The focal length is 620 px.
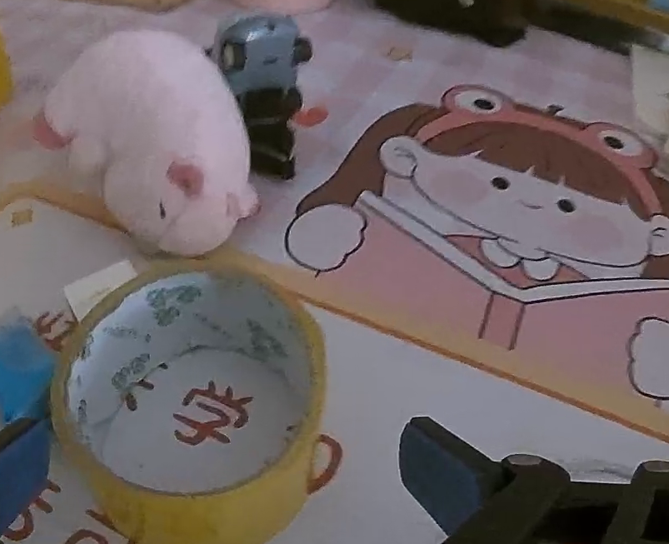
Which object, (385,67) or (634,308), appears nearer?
(634,308)

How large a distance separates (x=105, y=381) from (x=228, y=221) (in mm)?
86

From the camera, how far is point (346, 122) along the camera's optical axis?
35.1cm

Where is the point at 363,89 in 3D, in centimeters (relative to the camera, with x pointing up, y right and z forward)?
(11.4, 2.0, 38.0)

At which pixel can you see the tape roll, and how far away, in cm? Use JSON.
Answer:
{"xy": [191, 416], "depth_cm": 21.1}

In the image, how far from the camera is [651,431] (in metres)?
0.213

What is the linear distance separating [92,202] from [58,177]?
0.114 ft

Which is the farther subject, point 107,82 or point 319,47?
point 319,47

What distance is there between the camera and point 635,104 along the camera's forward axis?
0.390 meters

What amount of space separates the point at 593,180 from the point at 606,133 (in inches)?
2.31

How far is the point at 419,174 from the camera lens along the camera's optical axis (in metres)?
0.318

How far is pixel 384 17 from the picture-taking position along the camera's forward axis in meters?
0.467

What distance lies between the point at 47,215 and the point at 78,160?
0.052 m

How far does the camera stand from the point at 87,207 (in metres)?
0.290

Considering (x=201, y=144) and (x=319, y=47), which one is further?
(x=319, y=47)

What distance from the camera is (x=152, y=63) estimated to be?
23.9cm

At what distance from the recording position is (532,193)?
0.313 metres

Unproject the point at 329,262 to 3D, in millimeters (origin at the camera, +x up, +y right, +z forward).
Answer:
(4, -2, 270)
